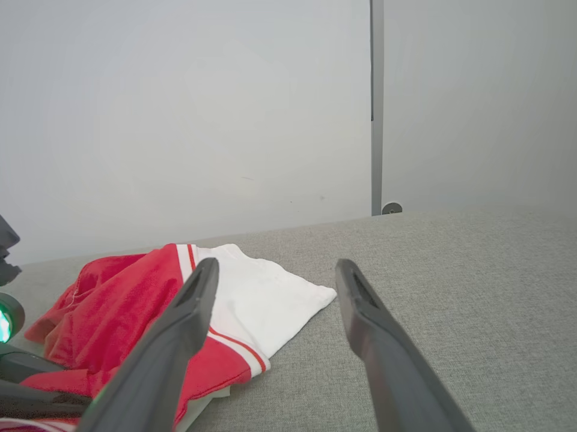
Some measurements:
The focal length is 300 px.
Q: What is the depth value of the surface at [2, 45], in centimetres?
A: 46.2 centimetres
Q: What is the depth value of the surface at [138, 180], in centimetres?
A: 57.9 centimetres
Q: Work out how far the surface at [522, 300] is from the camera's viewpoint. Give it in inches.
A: 9.9 inches
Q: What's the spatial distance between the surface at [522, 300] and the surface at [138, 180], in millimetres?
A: 609 millimetres
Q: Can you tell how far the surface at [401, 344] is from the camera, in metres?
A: 0.072 metres
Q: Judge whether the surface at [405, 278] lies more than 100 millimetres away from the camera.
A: Yes
